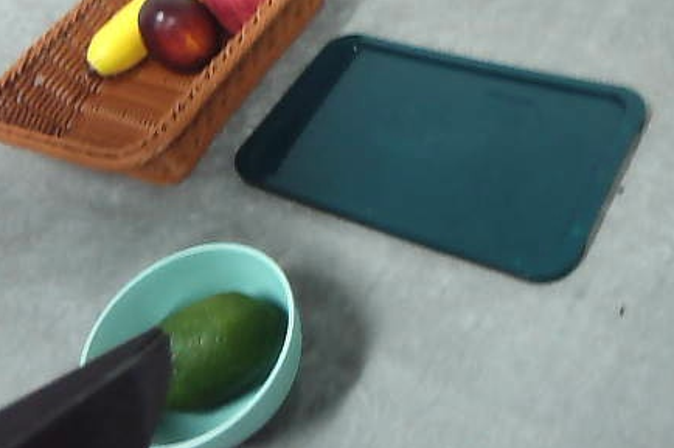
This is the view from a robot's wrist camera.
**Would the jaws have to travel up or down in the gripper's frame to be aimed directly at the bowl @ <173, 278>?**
Down

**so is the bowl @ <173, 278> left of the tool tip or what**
Yes

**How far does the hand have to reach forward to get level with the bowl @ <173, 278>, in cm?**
Approximately 26.4 cm

